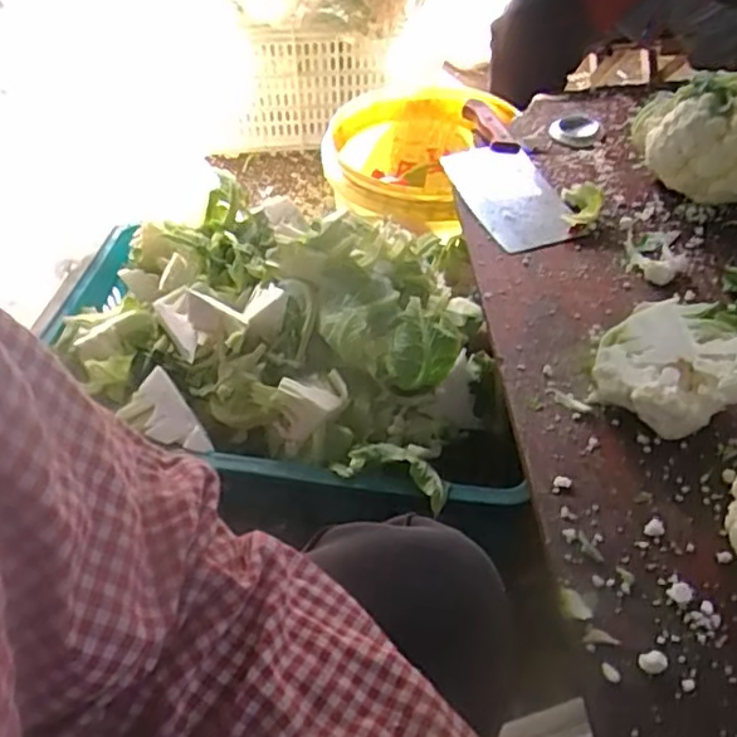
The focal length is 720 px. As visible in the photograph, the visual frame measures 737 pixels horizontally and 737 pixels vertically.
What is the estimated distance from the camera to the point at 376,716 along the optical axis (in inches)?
11.15

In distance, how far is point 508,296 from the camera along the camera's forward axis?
0.66 m

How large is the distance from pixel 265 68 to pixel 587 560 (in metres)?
1.17

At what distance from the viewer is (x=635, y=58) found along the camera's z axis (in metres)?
1.15

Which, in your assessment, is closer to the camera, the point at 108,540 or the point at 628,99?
the point at 108,540

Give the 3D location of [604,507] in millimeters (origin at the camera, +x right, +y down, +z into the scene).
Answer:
(161, 95, 492)

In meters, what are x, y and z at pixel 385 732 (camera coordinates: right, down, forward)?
(0.007, 0.141, 0.278)

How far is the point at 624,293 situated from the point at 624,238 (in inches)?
3.00

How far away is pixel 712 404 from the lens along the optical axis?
1.647 feet

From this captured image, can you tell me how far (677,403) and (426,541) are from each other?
0.22 m

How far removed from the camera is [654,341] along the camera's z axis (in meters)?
0.53

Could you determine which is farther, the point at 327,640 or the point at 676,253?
the point at 676,253

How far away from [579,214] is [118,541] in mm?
584

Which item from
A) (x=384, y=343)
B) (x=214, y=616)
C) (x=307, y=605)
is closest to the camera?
(x=214, y=616)

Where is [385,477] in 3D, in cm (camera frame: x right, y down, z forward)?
(1.4, 9.0, 59.5)

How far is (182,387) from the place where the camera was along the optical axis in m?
0.67

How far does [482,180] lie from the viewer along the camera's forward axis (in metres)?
0.80

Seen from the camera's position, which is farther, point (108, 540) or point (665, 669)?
point (665, 669)

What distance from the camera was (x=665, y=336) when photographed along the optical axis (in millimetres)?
526

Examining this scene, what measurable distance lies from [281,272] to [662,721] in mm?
502

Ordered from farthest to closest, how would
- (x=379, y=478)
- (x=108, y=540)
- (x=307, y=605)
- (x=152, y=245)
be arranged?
(x=152, y=245) > (x=379, y=478) > (x=307, y=605) > (x=108, y=540)

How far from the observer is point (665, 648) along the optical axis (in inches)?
16.72

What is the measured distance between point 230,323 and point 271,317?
46 mm
